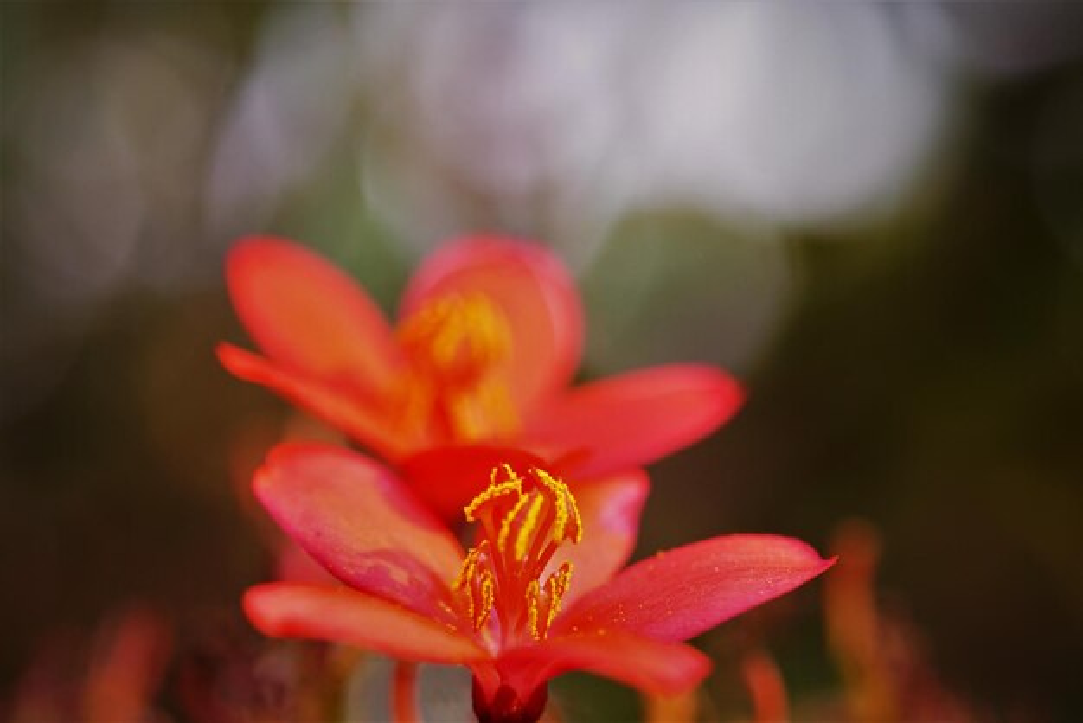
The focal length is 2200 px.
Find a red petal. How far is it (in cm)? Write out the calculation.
Position in the image: (698, 587)
Opposite edges: (556, 625), (833, 559)
Size in the image = √((833 − 556)² + (625 − 559)²) = 285 px
Actual size ≈ 1.3 cm
Depth = focal length × actual size ÷ size in the image = 2200 × 1.3 ÷ 285 = 10.0 cm
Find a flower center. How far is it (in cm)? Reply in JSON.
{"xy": [518, 554], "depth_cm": 10.7}
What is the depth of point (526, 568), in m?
0.11
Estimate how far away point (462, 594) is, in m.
0.11
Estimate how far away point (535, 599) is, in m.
0.10
